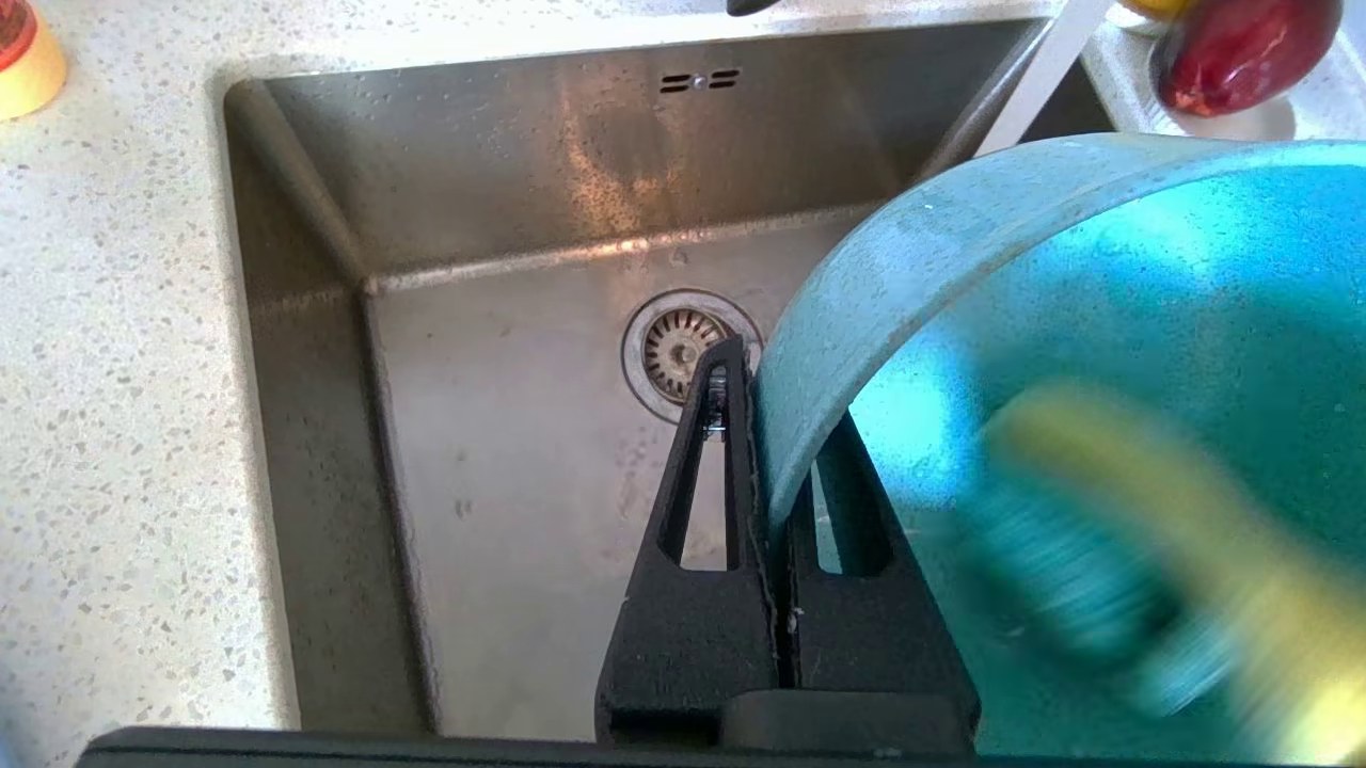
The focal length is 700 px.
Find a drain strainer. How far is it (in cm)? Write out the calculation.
Pixel: (685, 321)
Edges: (629, 384), (737, 308)
Span in the image = √((737 - 629)² + (384 - 308)²) = 132 px
Real span ≈ 11.0 cm
Distance from the camera = focal length · real span / span in the image = 700 · 11.0 / 132 = 58.3 cm
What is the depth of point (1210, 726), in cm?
14.3
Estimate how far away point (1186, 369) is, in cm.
15.3
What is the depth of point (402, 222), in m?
0.468
